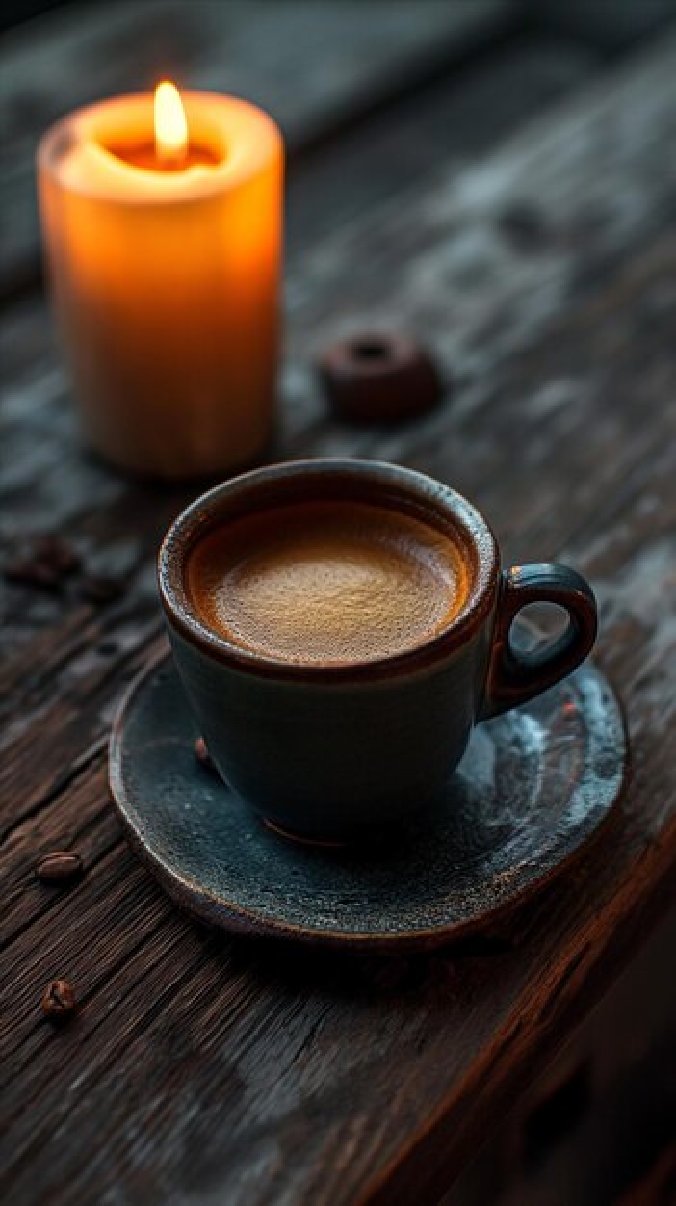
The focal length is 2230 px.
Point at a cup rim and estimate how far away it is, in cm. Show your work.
Pixel: (339, 480)
Opposite edges: (158, 565), (497, 557)
Apparent size = sqrt((497 - 158)**2 + (565 - 557)**2) = 339 px
Actual size ~ 7.9 cm
Distance from the camera = focal length * actual size / apparent size = 2230 * 7.9 / 339 = 52.0 cm
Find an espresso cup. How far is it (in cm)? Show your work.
Pixel: (370, 667)
Opposite edges: (166, 621), (578, 663)
Apparent size = sqrt((578 - 166)**2 + (663 - 621)**2) = 414 px
Actual size ~ 9.5 cm
Distance from the camera = focal length * actual size / apparent size = 2230 * 9.5 / 414 = 51.2 cm
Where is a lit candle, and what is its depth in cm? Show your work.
Pixel: (166, 276)
Opposite edges: (158, 87), (185, 476)
Apparent size = sqrt((185 - 158)**2 + (476 - 87)**2) = 390 px
Actual size ~ 11.3 cm
Distance from the camera = focal length * actual size / apparent size = 2230 * 11.3 / 390 = 64.6 cm
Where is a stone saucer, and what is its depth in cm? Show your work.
Pixel: (384, 879)
Opposite edges: (130, 837), (607, 810)
Apparent size = sqrt((607 - 130)**2 + (837 - 810)**2) = 478 px
Actual size ~ 11.2 cm
Distance from the camera = focal length * actual size / apparent size = 2230 * 11.2 / 478 = 52.3 cm
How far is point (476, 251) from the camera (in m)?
0.786
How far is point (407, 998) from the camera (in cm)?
49.7
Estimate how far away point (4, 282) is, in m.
0.779
